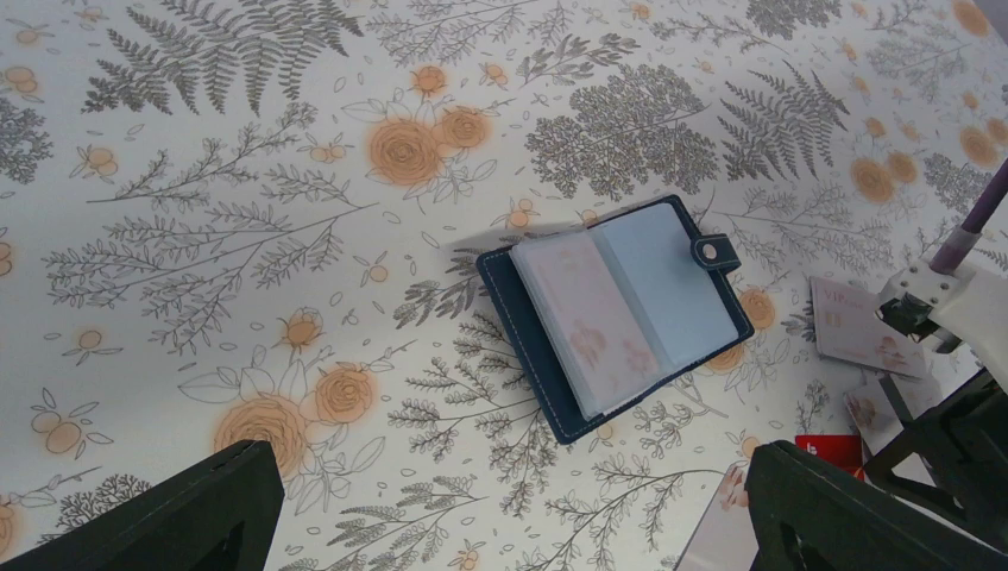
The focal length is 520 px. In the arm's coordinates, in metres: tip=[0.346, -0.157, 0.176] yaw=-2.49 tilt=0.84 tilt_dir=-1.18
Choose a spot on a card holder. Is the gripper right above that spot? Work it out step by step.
Card holder: at (712, 250)
Where the gripper would land: (421, 476)
Offset right in the image ≈ 0.165 m
Offset up in the image ≈ 0.127 m
Image right, in the arm's axes = (cos(yaw), sin(yaw)) = (cos(-2.49), sin(-2.49)) = (-0.795, -0.606)
Image up, in the arm's axes = (-sin(yaw), cos(yaw)) = (0.606, -0.795)
Move = offset right × image right + offset up × image up = 0.165 × (-0.795, -0.606) + 0.127 × (0.606, -0.795) = (-0.054, -0.201) m
New position = tip + move = (0.346, -0.157) + (-0.054, -0.201) = (0.292, -0.358) m
Distance to move = √((-0.054)² + (-0.201)²) = 0.208 m
Lined up (within 0.02 m)? 0.208 ≥ 0.02, so no
